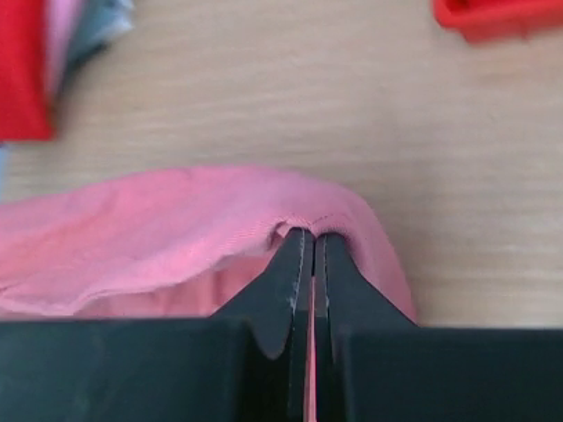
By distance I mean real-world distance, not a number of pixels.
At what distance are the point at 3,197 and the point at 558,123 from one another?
30.56 inches

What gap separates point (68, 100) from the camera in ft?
2.718

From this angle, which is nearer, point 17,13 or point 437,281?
point 437,281

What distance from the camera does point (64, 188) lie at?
0.791 m

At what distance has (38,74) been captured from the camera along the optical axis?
0.739m

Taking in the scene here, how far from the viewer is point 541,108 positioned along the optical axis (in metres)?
0.487

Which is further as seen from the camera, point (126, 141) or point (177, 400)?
point (126, 141)

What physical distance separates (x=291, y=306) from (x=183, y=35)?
0.713m

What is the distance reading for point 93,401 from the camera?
0.033 m

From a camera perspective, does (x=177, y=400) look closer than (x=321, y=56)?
Yes

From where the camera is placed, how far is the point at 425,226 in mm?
522

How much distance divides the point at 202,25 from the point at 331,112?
24.9 centimetres

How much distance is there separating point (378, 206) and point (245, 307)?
18.68 inches

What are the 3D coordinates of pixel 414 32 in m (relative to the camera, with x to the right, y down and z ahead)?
(0.144, -0.194, 0.567)

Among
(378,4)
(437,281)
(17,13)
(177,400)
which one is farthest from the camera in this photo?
(17,13)

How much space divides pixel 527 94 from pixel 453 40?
0.100 m

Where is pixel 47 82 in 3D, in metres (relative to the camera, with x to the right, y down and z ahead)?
(-0.321, -0.178, 0.758)

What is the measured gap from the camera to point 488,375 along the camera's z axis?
0.107 ft

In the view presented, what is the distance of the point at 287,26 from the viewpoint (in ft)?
2.147

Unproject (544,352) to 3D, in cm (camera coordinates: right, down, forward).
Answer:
(1.6, 0.9, 3.3)

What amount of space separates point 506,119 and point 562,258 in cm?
13.9

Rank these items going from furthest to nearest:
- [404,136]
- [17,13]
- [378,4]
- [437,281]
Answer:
[17,13], [378,4], [404,136], [437,281]

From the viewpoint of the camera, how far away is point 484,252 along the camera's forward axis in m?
0.489
